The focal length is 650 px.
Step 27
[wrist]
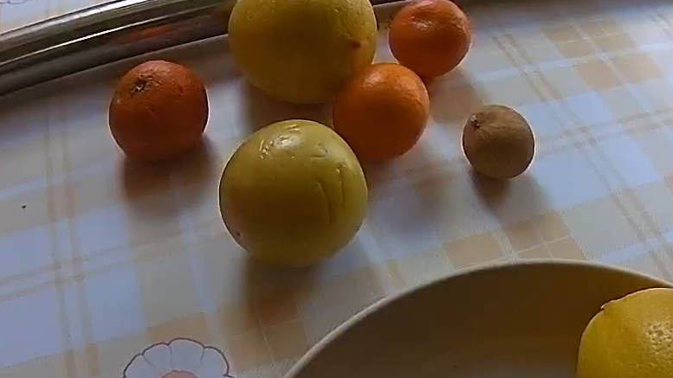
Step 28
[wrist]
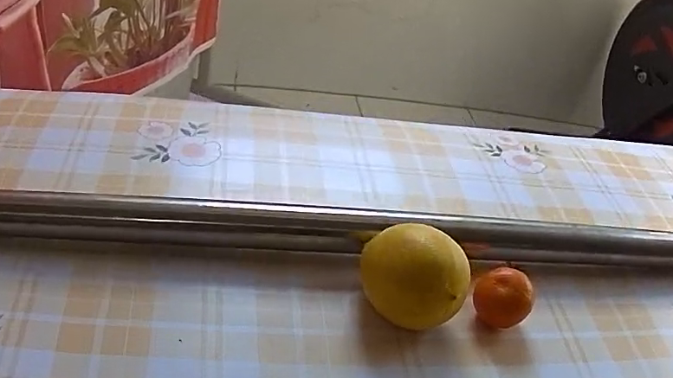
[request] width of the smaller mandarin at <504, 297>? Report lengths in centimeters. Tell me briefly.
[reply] For the smaller mandarin at <504, 297>, the width is 3.7 centimeters.
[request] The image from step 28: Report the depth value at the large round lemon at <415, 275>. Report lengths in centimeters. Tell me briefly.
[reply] The range from the camera to the large round lemon at <415, 275> is 33.2 centimeters.
